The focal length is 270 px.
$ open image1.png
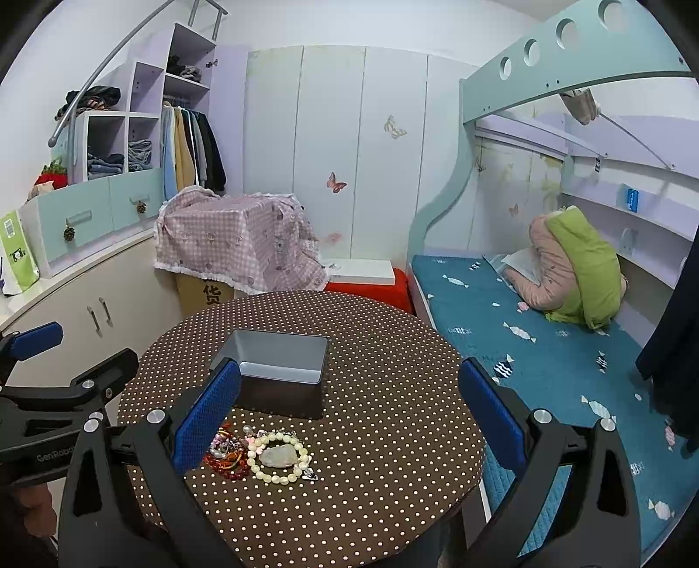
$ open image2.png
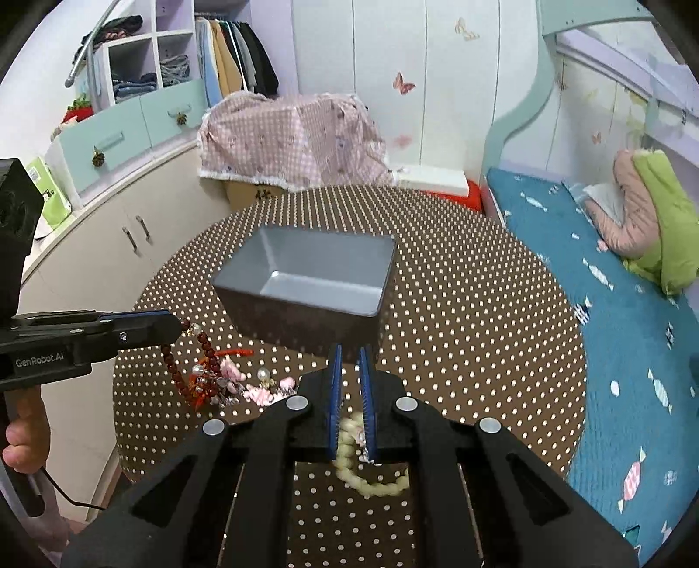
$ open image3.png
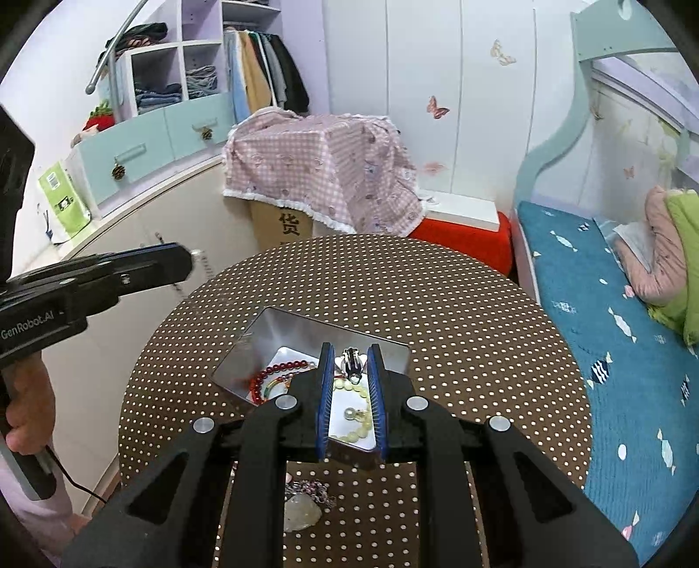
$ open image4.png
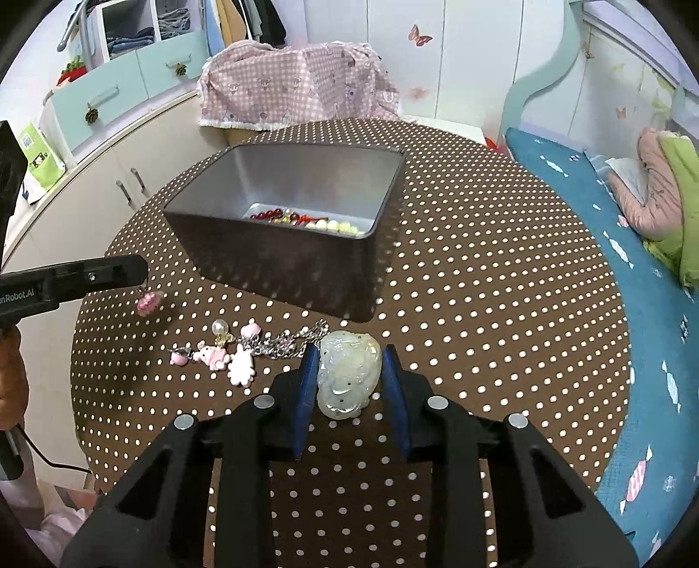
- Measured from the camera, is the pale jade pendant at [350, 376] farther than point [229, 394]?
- no
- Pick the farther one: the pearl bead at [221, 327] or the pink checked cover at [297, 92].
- the pink checked cover
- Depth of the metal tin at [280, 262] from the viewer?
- approximately 0.5ft
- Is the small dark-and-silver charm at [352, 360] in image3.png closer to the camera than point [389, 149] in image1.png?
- yes
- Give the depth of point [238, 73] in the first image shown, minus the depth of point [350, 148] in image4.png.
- 3.5ft
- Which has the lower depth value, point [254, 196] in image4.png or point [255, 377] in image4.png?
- point [255, 377] in image4.png
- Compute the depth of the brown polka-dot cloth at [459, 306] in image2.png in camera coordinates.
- approximately 0.9ft
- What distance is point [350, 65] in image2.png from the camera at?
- approximately 3.8ft
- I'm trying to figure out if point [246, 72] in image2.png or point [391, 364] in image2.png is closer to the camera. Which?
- point [391, 364] in image2.png
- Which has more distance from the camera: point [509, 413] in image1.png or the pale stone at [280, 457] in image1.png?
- the pale stone at [280, 457] in image1.png
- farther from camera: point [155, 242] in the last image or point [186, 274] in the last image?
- point [155, 242] in the last image
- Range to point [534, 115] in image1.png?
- approximately 4.1ft
